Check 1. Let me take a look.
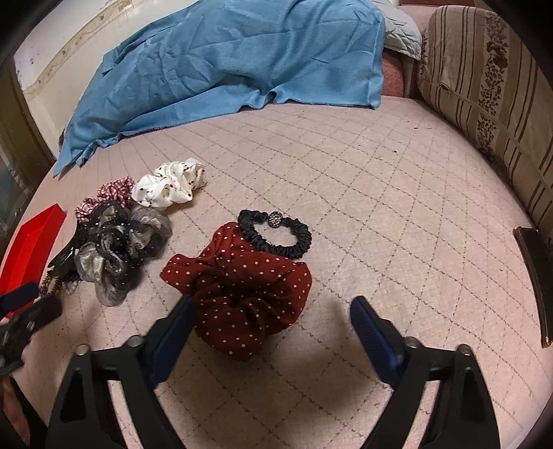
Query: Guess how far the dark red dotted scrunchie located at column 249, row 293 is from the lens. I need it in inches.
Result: approx. 5.1 inches
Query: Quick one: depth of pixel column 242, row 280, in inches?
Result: approx. 5.0 inches
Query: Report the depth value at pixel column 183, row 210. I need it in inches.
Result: approx. 8.5 inches
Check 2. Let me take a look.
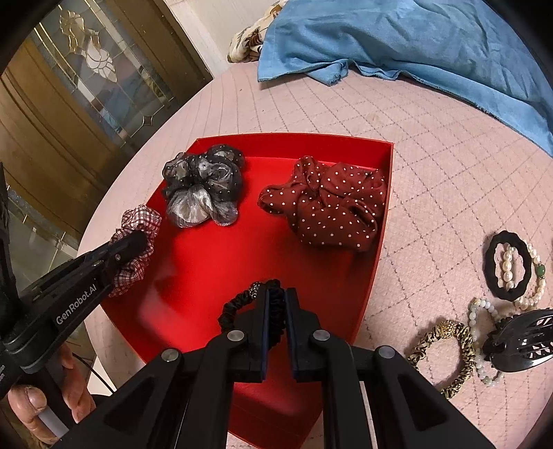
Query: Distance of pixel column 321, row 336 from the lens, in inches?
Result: approx. 2.8 inches
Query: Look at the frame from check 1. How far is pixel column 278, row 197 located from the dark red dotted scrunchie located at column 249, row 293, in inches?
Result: approx. 4.3 inches
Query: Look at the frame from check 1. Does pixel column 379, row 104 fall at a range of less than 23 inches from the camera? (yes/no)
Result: yes
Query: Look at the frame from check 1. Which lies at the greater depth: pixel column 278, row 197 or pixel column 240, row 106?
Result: pixel column 240, row 106
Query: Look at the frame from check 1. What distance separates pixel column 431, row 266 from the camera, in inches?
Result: approx. 5.4 inches
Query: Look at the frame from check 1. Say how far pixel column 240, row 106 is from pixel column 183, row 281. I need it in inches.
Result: approx. 15.1 inches
